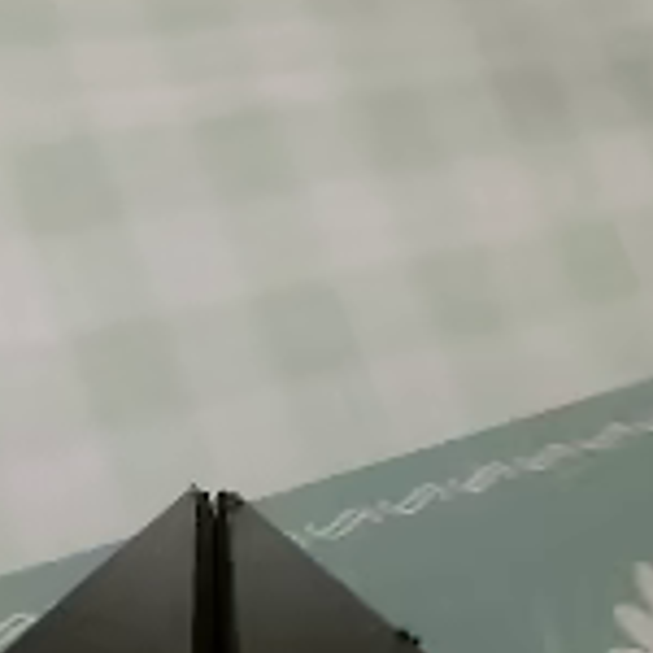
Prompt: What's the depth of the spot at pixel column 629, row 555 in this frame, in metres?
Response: approx. 0.454 meters

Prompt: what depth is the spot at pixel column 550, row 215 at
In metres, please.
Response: approx. 0.474 meters

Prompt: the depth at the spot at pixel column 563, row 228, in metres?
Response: approx. 0.475 meters

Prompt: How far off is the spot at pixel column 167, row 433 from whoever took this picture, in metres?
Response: approx. 0.376 meters

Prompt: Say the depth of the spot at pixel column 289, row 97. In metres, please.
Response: approx. 0.424 meters

